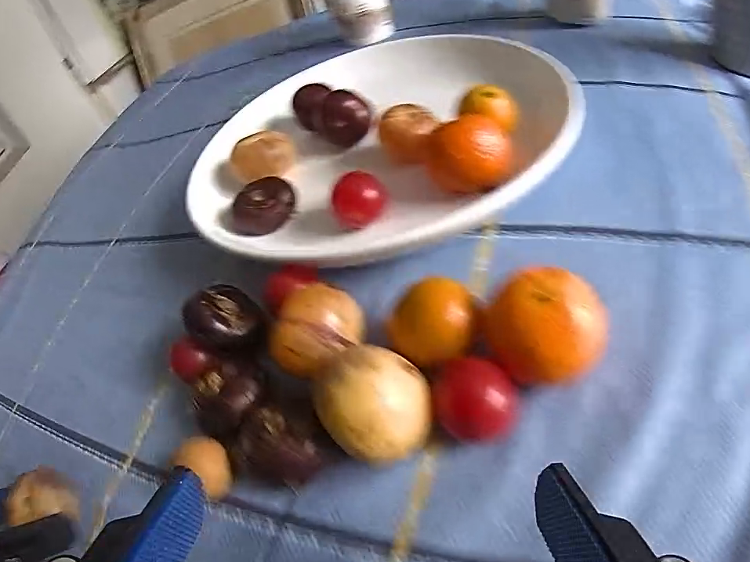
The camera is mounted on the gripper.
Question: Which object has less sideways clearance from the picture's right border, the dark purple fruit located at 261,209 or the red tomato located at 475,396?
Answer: The red tomato

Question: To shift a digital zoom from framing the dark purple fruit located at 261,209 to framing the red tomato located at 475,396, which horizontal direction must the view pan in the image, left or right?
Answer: Right

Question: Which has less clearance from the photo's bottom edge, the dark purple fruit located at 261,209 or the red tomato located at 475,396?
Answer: The red tomato

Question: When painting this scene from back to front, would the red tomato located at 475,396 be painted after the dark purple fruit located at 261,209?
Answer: Yes

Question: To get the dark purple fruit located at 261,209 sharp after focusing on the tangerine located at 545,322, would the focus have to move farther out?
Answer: Yes

